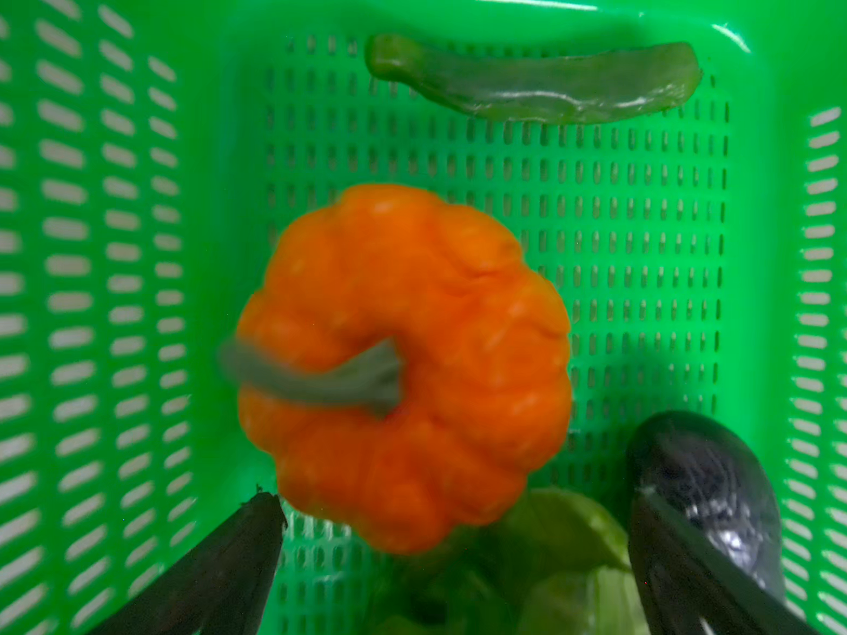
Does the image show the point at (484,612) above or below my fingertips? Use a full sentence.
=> In the image, the point at (484,612) is below the fingertips.
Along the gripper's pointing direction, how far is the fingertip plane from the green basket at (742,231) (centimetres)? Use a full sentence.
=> The green basket lies ahead of the gripper tips, along the gripper axis, by 7.5 cm.
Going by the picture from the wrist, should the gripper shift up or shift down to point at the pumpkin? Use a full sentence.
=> From the wrist cam's viewpoint, getting the tool on the pumpkin means going up.
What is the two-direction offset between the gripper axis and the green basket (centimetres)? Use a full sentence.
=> The sideways and vertical offset from the gripper's axis to the green basket is 11.4 cm right and 5.0 cm up.
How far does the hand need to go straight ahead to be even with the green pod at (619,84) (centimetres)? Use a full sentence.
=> In the gripper's forward direction, the gap from the tips to the green pod measures 6.9 cm.
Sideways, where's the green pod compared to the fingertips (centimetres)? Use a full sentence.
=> Compared with the fingertips, the green pod sits off to the side by 5.5 cm right.
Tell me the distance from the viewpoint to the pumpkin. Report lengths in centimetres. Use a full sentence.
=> Looking through the camera, the pumpkin is about 7.3 cm away.
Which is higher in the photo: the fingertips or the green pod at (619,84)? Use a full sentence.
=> In the photo, the green pod at (619,84) appears higher than the fingertips.
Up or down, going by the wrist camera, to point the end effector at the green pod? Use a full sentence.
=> From the wrist cam's viewpoint, getting the tool on the green pod means going up.
